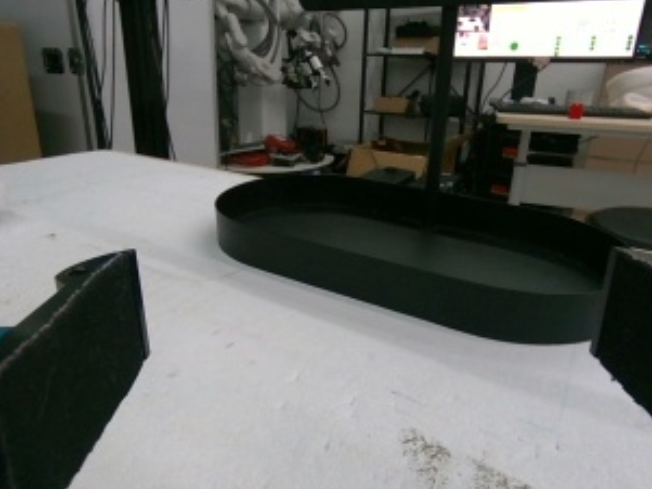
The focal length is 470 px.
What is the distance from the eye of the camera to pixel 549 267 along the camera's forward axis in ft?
1.095

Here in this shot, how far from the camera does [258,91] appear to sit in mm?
3045

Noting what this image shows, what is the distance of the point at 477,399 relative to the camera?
202 millimetres

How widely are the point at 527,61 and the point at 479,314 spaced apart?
1.611 m

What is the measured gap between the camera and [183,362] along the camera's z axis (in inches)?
8.67

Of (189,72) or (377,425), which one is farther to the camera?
(189,72)

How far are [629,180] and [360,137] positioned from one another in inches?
79.88

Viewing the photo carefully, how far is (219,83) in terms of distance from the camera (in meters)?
2.932

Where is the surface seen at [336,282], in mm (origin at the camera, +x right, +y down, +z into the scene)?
(7, 23, 287)

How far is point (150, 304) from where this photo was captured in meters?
0.270

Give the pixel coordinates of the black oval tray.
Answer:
(423, 258)

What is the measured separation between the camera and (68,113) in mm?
2107

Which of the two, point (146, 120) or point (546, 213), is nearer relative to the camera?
point (546, 213)

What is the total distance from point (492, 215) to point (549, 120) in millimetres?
1110

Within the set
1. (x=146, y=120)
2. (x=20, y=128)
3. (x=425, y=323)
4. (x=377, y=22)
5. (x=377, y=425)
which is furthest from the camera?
(x=377, y=22)

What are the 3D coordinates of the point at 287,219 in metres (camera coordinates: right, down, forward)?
(-0.034, -0.022, 0.414)

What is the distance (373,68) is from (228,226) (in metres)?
3.334

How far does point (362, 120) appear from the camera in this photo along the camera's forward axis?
11.047 ft
